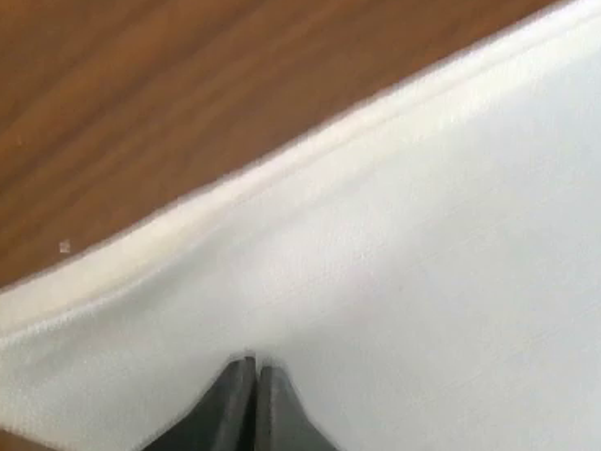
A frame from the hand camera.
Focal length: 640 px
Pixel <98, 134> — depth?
Roughly 16.1 cm from the viewpoint.
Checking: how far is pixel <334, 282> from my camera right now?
The depth is 15.3 cm.
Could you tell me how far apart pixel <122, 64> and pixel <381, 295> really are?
It's about 8.8 cm.
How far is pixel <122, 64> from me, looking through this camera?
Around 16.5 cm.
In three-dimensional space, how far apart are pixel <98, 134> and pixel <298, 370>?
Somewhere around 7.7 cm.
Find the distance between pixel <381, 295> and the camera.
The camera is 15.3 cm from pixel <381, 295>.
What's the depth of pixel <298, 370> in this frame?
Depth: 14.9 cm.
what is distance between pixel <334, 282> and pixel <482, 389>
It comes to 4.4 cm.
